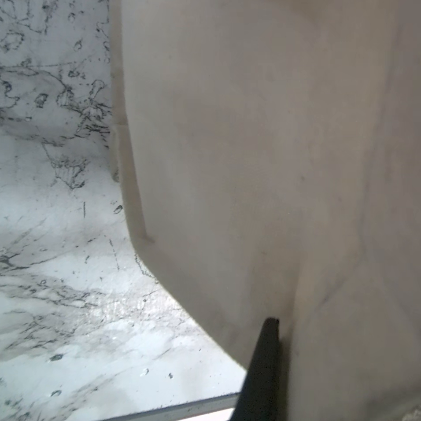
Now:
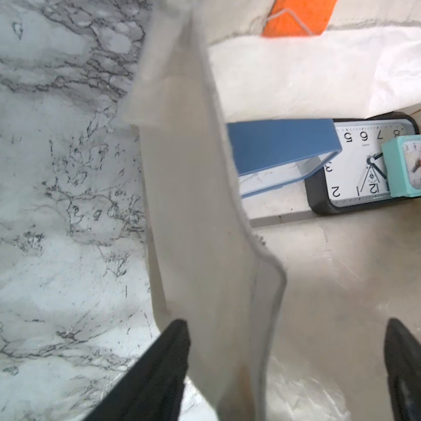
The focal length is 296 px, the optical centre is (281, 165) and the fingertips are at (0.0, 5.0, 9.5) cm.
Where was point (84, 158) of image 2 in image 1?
[19, 12]
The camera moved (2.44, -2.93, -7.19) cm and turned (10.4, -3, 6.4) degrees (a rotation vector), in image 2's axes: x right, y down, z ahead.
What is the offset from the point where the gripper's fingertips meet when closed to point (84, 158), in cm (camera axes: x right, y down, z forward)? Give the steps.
Match in image 1: (19, 12)
Lens distortion: small, but non-square pixels can throw off triangulation
Depth by eye ≈ 27.3 cm
Right of the camera = (x − centre x) × depth ÷ focal length = (84 − 281) × 27.3 ÷ 296 = -18.2 cm
Down from the camera = (y − centre y) × depth ÷ focal length = (158 − 165) × 27.3 ÷ 296 = -0.6 cm
From the fingertips = (right, down, depth) − fingertips = (-18.2, -0.6, 27.3) − (0.0, 5.0, 9.5) = (-18.2, -5.6, 17.8) cm
If I closed now, would that point be between the fingertips? no
